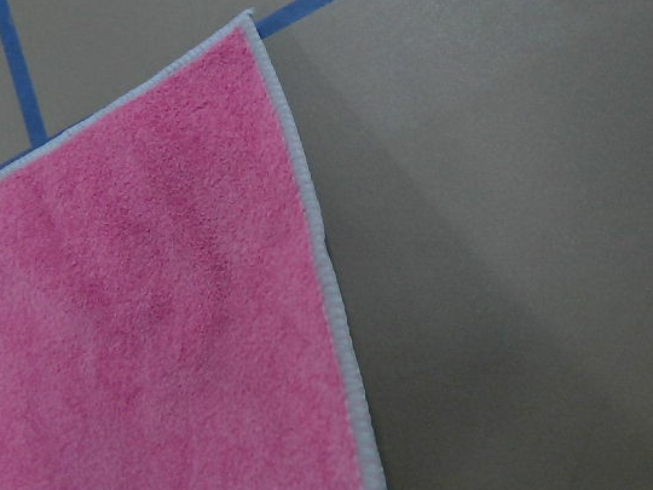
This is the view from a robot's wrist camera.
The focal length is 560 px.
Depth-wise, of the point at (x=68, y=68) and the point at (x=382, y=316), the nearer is the point at (x=382, y=316).
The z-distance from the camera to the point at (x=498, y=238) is 22.2 cm.
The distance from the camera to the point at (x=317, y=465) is 20.0 cm.
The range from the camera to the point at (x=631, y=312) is 20.6 cm.
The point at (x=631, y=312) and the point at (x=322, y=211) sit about 12.6 cm from each other.
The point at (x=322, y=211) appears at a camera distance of 24.2 cm.
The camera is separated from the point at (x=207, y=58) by 26.7 cm.
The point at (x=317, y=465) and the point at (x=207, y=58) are 18.9 cm apart.
